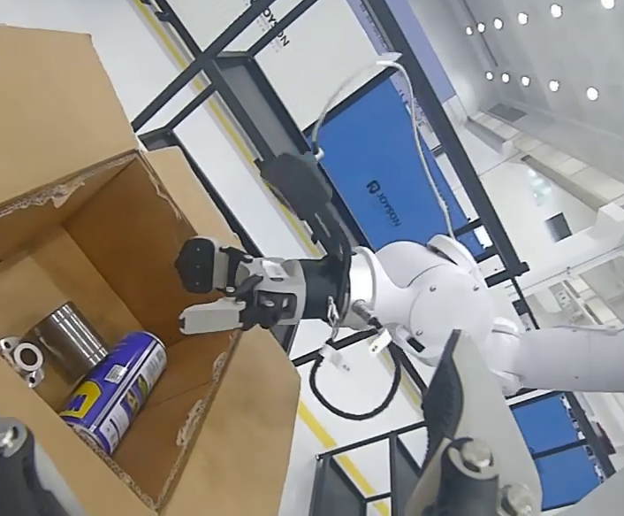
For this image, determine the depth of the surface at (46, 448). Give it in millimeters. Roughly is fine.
About 211 millimetres.
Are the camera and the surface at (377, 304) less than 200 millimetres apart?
No.
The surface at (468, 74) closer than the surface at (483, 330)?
No.
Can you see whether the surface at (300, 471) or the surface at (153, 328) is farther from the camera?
The surface at (300, 471).
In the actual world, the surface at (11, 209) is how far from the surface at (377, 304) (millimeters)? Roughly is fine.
About 302 millimetres.
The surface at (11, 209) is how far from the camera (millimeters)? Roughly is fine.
About 283 millimetres.
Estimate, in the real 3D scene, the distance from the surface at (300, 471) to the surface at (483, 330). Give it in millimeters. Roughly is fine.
About 1694 millimetres.
